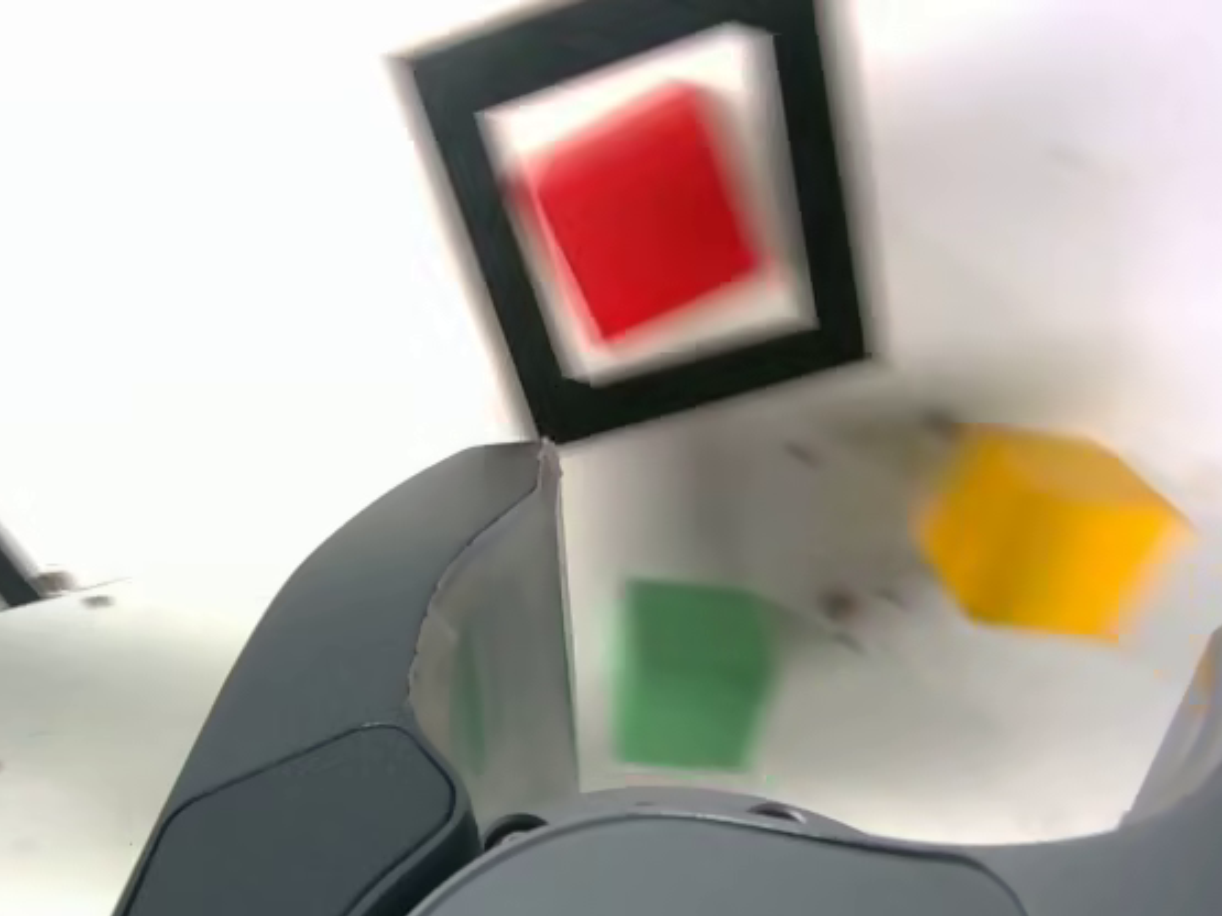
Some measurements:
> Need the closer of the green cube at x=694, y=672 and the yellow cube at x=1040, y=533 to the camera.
the yellow cube
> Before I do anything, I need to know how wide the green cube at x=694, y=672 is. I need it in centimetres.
about 4.3 cm
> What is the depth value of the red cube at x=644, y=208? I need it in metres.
about 0.172 m
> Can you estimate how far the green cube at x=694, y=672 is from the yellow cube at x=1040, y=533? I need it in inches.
about 3.8 in
